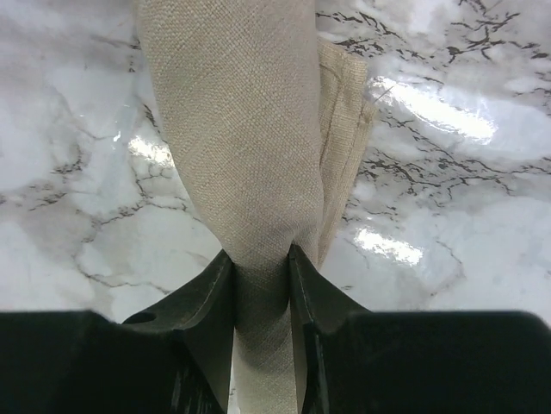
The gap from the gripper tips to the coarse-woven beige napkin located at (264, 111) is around 7 cm.
